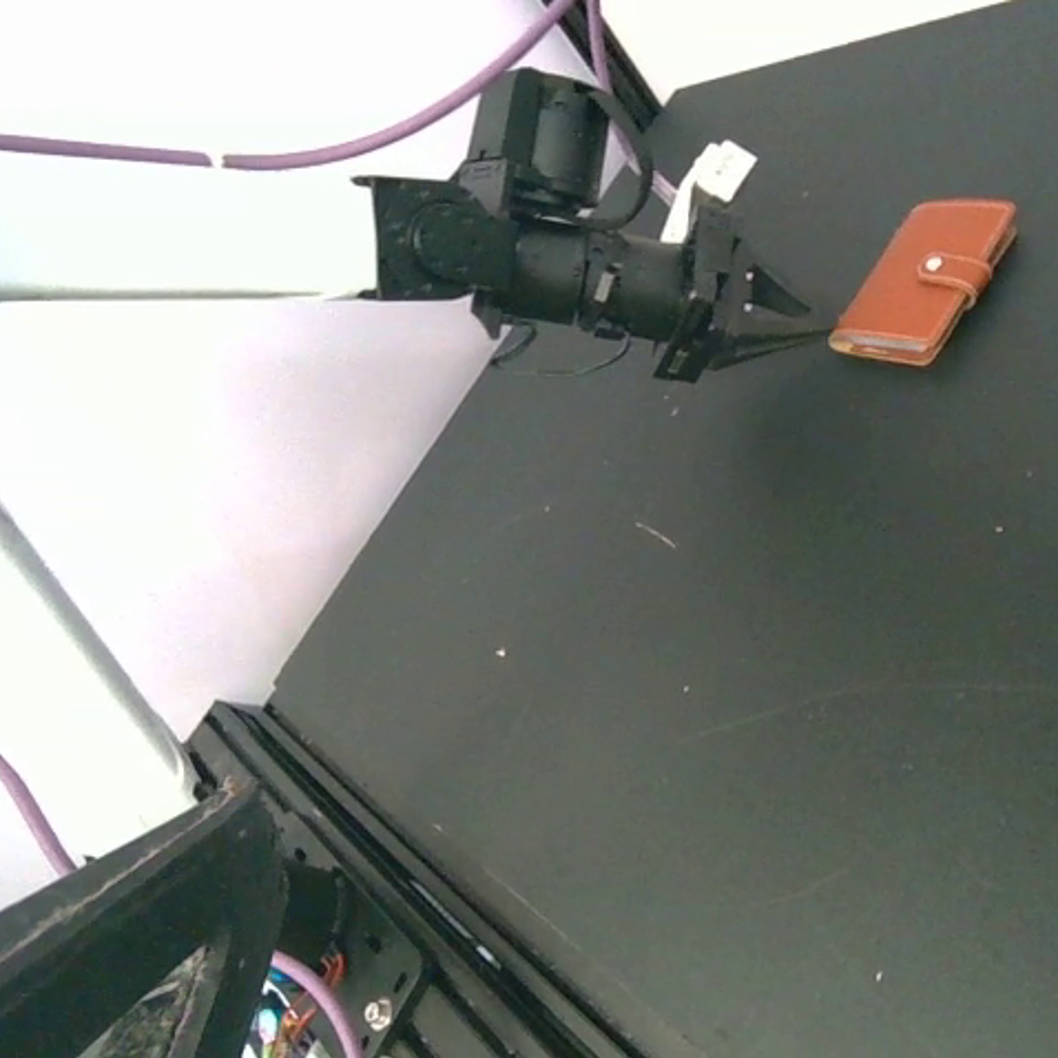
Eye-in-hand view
(1) depth of the card holder
[mm]
Solution: 490 millimetres.
(2) Along its longest axis, how long is the card holder in mm?
Solution: 113 millimetres.
